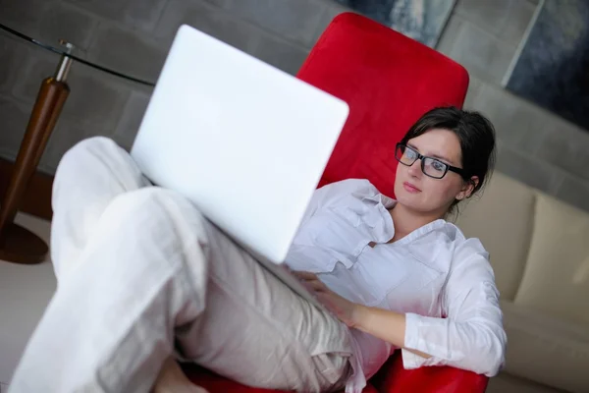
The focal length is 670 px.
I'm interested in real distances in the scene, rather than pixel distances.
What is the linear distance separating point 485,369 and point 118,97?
1.64m

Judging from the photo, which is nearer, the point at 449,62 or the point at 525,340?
the point at 449,62

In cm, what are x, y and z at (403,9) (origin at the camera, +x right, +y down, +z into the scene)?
(41, -70, 251)

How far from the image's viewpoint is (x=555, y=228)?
2449 millimetres

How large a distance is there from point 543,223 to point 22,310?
178cm

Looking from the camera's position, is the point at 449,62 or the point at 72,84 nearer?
the point at 449,62

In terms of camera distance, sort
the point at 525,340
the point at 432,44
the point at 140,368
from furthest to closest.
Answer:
the point at 432,44
the point at 525,340
the point at 140,368

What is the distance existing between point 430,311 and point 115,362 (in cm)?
72

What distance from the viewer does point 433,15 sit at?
253cm

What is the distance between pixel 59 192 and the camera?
3.20ft

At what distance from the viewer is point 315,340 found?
0.99m

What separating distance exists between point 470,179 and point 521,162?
149 centimetres

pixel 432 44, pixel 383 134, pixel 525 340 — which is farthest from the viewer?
pixel 432 44

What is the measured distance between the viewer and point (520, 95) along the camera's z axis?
274 centimetres

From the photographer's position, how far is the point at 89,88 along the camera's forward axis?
223 centimetres

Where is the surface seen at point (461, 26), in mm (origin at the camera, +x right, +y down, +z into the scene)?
(646, -657, 2572)

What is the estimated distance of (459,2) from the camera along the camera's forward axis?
254cm

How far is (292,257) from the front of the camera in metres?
1.36

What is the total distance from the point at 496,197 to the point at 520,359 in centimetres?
55

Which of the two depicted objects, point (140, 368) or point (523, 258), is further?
point (523, 258)

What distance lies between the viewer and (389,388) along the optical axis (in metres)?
1.26

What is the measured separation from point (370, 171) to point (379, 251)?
13.6 inches

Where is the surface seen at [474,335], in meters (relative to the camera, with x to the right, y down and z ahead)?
(0.28, 0.22, 1.05)
